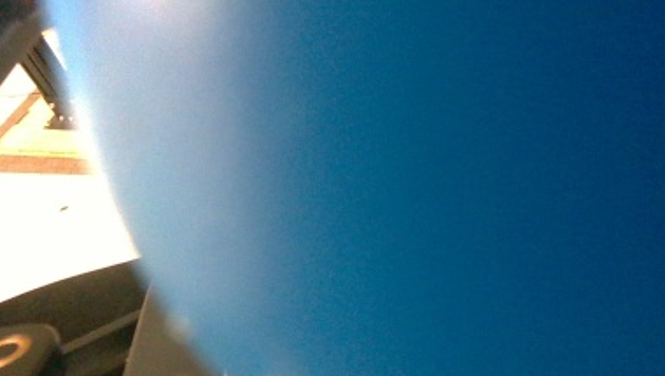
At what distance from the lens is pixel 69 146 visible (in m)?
1.31

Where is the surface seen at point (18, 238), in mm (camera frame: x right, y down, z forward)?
(-861, 139, 1056)

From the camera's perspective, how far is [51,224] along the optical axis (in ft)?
3.58

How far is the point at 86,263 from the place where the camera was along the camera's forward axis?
100.2cm

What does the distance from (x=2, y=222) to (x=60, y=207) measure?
0.14m

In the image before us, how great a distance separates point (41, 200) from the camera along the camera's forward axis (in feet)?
3.78

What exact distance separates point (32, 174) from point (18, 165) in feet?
0.25

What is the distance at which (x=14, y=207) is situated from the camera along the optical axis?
1.13 metres

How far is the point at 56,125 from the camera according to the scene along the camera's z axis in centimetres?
138.1

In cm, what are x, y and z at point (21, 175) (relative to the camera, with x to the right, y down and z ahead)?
(-98.5, -3.9, 121.8)

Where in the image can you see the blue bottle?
(452, 182)

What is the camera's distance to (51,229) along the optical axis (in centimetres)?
107.8

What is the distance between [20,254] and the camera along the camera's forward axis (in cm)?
102.1
